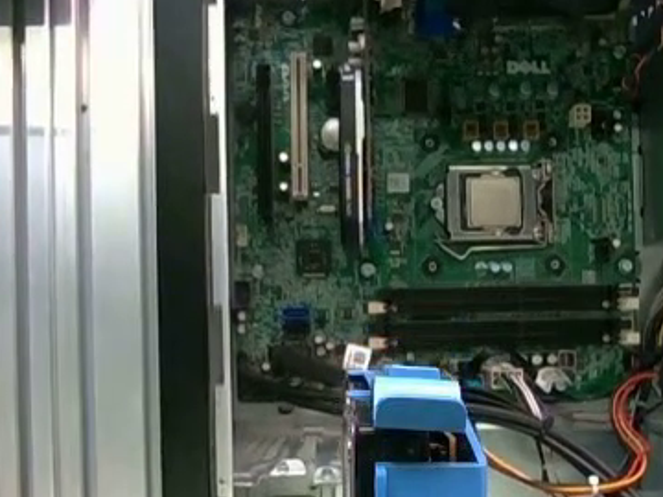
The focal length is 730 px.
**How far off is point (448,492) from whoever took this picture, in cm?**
roughly 12.1 centimeters

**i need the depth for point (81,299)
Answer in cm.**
roughly 45.8 centimeters

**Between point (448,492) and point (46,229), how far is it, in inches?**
roughly 15.7 inches

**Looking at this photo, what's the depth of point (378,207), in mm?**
roughly 443 millimeters

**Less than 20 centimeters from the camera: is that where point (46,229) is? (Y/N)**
N

